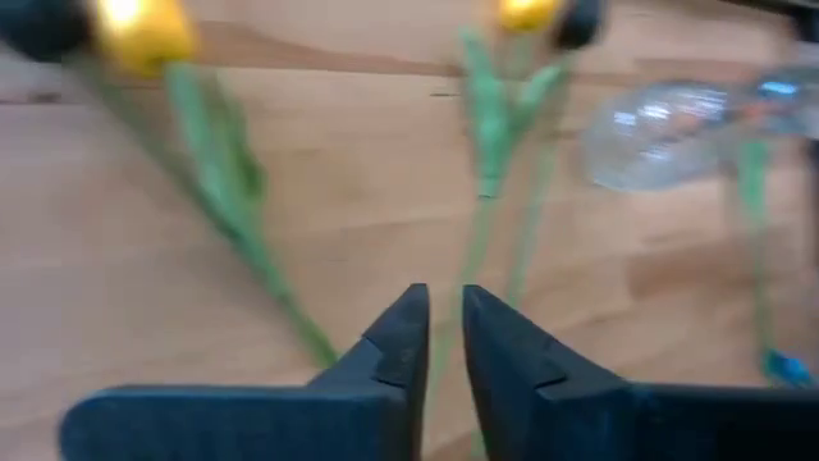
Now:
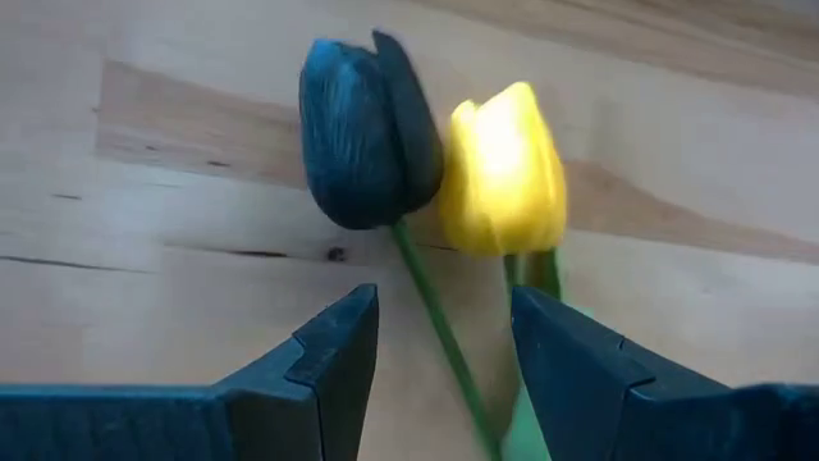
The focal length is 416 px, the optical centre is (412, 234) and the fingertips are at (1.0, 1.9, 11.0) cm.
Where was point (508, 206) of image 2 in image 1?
[130, 22]
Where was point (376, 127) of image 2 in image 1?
out of view
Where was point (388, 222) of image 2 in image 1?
[62, 46]
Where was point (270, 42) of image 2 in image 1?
out of view
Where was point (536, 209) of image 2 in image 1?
[158, 26]
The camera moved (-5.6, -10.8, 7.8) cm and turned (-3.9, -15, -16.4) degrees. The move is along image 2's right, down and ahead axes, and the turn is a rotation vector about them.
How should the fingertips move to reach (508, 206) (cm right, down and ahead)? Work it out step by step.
In image 1: (130, 22)
Lens distortion: small
Without the rotation = (130, 22) rotated by (3.9, 15, 16.4) degrees = (325, -41)
Parallax in y = -41 − 206 = -247 px
Pixels from centre = -41 − 234 = -275 px
Depth = (focal length × move down − pixels from centre × move ahead) / parallax = (416 × (-10.8) − (-275) × 7.8) / (-247) = (-4492.8 − (-2145)) / (-247) = -2347.8 / (-247) = 9.5 cm
Right of the camera = (x − centre x) × depth / focal length = (508 − 412) × 9.5 / 416 = 2.2 cm
Down from the camera = (y − centre y) × depth / focal length = (206 − 234) × 9.5 / 416 = -0.6 cm
From the fingertips = (right, down, depth) − fingertips = (2.2, -0.6, 9.5) − (1.0, 1.9, 11.0) = (1.2, -2.5, -1.5) cm
If I closed now, would that point be between the fingertips? no
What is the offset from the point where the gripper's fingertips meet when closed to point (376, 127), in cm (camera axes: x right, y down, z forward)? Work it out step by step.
In image 1: out of view, so can't triangulate
Depth by eye ≈ 9.2 cm
Right of the camera = (x − centre x) × depth / focal length = (376 − 412) × 9.2 / 416 = -0.8 cm
Down from the camera = (y − centre y) × depth / focal length = (127 − 234) × 9.2 / 416 = -2.4 cm
From the fingertips = (right, down, depth) − fingertips = (-0.8, -2.4, 9.2) − (1.0, 1.9, 11.0) = (-1.8, -4.3, -1.8) cm
If I closed now, would that point be between the fingertips? no
